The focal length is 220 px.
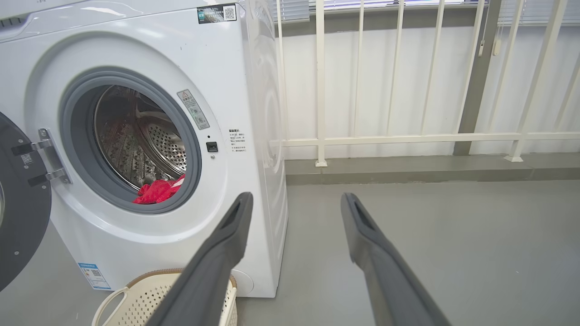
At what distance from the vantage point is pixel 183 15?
14.51 inches

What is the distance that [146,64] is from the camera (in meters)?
0.421

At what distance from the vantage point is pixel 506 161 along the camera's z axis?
1298mm

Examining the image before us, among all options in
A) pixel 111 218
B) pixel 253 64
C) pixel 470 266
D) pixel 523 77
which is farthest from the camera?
pixel 523 77

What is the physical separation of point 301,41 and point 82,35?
1080 mm

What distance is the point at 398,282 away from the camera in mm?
65

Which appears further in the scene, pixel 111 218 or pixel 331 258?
pixel 331 258

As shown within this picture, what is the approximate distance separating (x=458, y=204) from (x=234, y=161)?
3.660 feet

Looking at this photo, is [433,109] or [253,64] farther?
[433,109]

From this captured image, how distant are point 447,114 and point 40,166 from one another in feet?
5.805

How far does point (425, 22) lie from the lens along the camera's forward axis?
1.129m

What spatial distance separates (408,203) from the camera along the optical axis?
3.623 ft

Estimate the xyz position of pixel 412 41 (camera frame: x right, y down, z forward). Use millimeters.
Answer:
(667, -746, 1178)

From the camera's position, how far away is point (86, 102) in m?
0.499

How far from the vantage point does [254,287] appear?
2.046ft

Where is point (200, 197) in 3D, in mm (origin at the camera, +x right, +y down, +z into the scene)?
(-213, 43, 535)

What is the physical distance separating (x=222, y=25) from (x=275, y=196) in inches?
17.38
